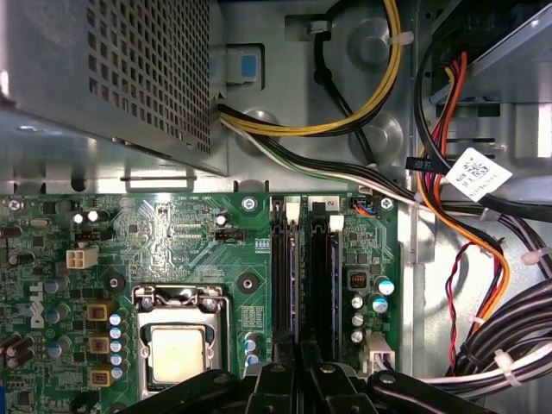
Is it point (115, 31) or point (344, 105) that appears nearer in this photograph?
point (115, 31)

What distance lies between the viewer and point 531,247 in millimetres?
140

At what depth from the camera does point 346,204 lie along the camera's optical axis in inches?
7.08

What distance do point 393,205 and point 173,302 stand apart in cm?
12.8

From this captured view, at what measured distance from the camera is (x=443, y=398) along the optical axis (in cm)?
9.0

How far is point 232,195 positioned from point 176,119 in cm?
7.6

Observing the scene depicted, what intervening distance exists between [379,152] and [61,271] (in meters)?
0.19

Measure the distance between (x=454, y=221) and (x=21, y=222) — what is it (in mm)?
229

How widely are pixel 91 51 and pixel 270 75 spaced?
0.458 feet

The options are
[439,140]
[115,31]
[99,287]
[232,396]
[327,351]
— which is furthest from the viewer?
[99,287]

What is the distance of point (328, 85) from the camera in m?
0.19

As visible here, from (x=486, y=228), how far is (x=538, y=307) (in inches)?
3.01

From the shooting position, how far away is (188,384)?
0.10 m

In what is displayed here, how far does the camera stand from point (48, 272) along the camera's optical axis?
19.1 centimetres

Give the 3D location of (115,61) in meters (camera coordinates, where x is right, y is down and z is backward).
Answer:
(-0.033, -0.031, -0.071)

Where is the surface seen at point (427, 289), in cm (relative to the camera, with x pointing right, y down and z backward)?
(8.4, 4.3, -18.8)

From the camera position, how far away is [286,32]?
0.19 m

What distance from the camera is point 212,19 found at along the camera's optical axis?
0.16 metres

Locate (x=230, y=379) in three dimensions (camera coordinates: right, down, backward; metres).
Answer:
(-0.013, 0.050, -0.101)

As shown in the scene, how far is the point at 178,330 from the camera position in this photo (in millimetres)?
182

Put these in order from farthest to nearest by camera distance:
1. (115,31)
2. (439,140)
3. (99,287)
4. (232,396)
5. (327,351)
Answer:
1. (99,287)
2. (327,351)
3. (439,140)
4. (232,396)
5. (115,31)

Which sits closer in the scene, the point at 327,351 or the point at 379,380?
the point at 379,380

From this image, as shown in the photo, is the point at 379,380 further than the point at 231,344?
No
